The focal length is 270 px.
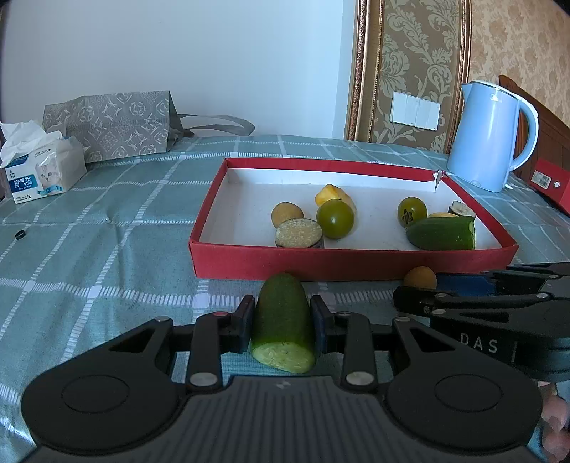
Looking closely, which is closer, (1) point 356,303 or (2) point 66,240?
(1) point 356,303

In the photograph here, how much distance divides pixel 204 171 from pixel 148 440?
38.3 cm

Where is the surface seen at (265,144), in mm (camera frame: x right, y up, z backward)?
(-35, 188, -520)

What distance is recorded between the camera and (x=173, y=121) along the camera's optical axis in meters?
0.456

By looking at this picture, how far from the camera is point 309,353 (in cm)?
11.0

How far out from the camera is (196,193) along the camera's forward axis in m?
0.319

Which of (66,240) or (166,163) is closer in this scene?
(66,240)

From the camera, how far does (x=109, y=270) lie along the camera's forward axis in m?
0.189

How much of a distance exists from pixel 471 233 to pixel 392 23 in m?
0.680

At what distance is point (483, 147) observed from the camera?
423 millimetres

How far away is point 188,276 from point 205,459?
17.3 centimetres

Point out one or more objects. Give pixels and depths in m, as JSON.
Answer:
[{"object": "checked tablecloth", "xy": [107, 221], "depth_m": 0.251}, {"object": "red box", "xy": [353, 262], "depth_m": 0.182}]

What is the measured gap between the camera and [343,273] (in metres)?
0.189

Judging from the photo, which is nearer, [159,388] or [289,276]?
[159,388]

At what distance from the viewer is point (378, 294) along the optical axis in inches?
7.60

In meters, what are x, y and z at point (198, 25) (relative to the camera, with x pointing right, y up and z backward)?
(-0.232, 0.582, -0.534)

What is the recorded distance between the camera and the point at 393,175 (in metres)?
0.347

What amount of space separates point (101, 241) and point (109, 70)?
0.685 m
